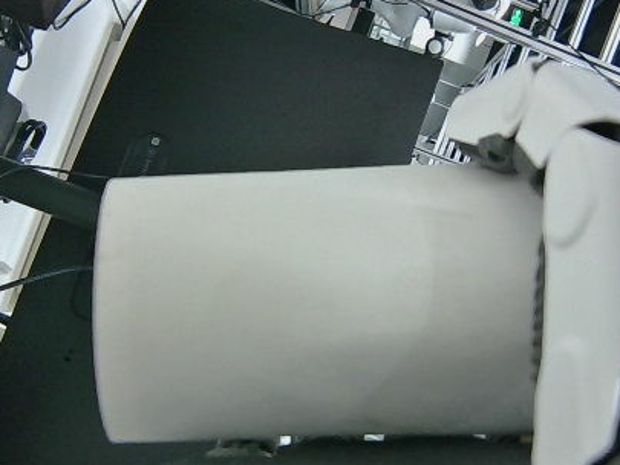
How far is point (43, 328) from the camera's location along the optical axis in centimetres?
70.9

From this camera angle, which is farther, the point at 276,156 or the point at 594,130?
the point at 276,156

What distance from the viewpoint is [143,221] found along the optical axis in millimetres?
134

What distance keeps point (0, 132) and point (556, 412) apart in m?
0.777

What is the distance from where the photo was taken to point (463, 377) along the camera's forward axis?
12.3 cm

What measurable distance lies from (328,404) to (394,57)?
0.627 metres

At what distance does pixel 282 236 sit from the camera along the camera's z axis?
12.8cm

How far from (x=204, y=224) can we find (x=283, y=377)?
31 millimetres

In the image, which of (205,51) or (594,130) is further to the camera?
(205,51)

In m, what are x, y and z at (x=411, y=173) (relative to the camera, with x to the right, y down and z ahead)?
(0.020, -0.011, 0.137)

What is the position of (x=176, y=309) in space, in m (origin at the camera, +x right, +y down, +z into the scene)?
(-0.023, 0.014, 0.126)

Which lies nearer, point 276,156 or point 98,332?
point 98,332

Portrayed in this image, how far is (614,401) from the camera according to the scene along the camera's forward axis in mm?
86

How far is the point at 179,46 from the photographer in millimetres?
745

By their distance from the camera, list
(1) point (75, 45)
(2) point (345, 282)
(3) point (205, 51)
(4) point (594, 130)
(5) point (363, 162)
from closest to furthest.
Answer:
1. (4) point (594, 130)
2. (2) point (345, 282)
3. (5) point (363, 162)
4. (3) point (205, 51)
5. (1) point (75, 45)

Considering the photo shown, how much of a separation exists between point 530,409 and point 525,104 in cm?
5.5

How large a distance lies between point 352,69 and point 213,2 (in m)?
0.169

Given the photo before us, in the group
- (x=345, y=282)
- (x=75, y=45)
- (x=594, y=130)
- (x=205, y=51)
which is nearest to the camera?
(x=594, y=130)

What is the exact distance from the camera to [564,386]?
92 millimetres

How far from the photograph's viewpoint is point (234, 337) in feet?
0.411

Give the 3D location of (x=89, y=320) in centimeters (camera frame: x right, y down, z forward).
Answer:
(-21.5, 8.6, 70.5)

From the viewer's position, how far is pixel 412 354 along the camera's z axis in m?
0.123

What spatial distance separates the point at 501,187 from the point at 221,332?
57mm
